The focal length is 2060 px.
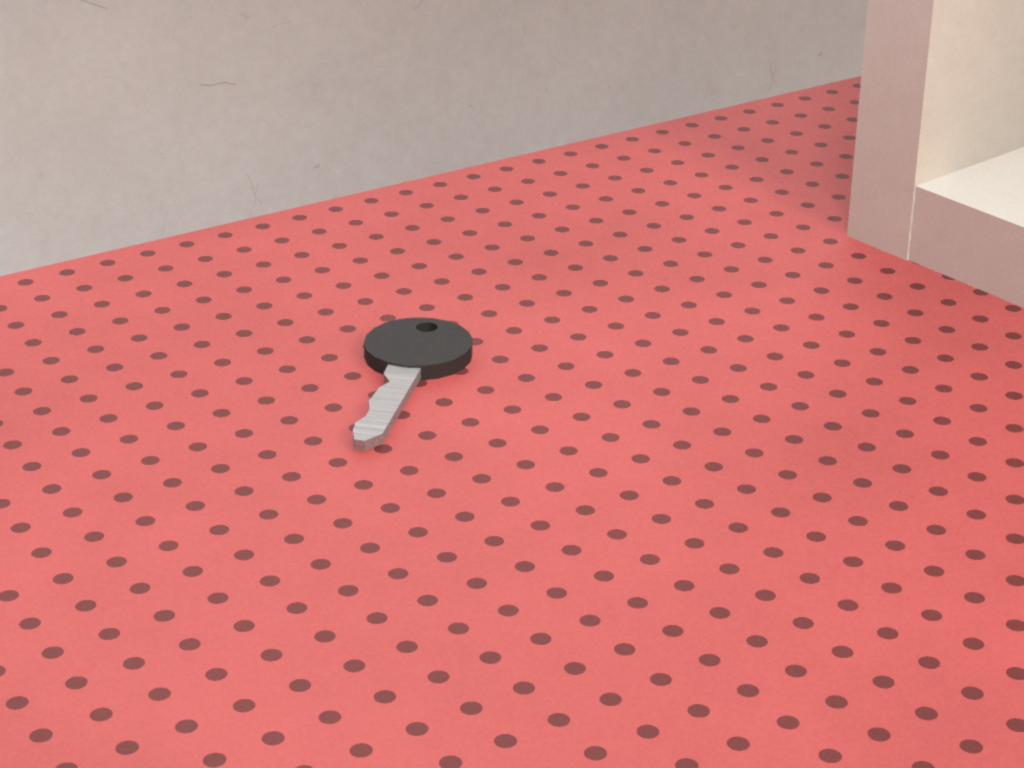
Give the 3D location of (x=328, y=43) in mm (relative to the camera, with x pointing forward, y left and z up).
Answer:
(659, 59, 109)

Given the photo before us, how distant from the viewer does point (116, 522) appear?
31.9 cm

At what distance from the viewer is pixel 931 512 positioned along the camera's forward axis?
12.75 inches

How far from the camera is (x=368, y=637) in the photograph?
0.959ft

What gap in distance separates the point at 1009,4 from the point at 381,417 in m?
0.153

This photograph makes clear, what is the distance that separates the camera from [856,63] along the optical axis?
793 mm

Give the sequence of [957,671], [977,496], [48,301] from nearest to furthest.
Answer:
1. [957,671]
2. [977,496]
3. [48,301]

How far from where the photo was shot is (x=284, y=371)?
365 mm

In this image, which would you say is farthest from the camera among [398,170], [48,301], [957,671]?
[398,170]

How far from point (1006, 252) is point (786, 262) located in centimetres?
4.3

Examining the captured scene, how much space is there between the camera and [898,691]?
0.925 feet

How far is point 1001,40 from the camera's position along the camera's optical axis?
1.322 ft

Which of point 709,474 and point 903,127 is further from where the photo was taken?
point 903,127

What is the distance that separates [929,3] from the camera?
15.18 inches

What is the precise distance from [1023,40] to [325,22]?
29.9 cm

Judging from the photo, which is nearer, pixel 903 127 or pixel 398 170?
pixel 903 127

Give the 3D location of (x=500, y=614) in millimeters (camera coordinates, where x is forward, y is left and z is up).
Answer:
(298, 2, -33)

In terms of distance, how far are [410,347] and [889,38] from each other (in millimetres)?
112

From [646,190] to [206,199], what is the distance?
0.824 feet

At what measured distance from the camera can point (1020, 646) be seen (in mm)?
292

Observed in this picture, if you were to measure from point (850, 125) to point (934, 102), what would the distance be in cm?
8.0

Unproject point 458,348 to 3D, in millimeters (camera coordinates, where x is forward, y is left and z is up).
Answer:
(367, 9, 6)

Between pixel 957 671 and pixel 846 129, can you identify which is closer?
pixel 957 671
